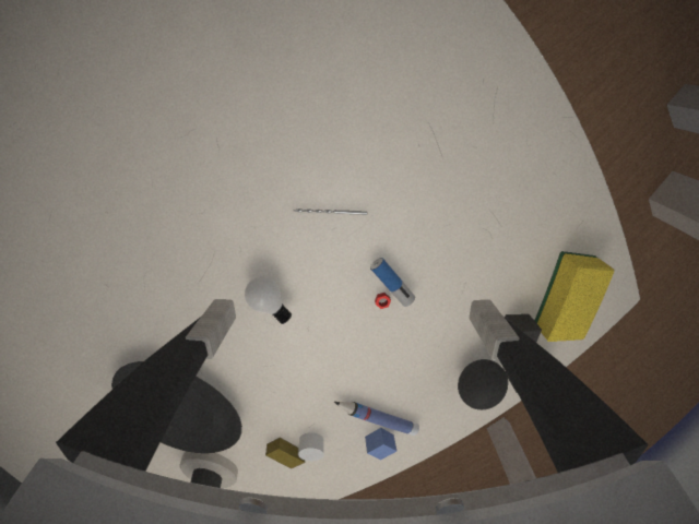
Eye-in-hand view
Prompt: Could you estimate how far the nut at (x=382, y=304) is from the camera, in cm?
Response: 31.0 cm

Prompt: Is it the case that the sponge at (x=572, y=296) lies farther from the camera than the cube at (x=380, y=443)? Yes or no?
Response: no

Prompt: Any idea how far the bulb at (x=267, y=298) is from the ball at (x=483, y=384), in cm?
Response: 22.7 cm

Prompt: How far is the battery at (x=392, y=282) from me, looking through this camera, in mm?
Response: 287 mm

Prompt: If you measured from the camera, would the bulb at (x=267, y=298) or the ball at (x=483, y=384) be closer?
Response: the bulb

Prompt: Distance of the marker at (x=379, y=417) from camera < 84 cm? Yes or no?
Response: yes

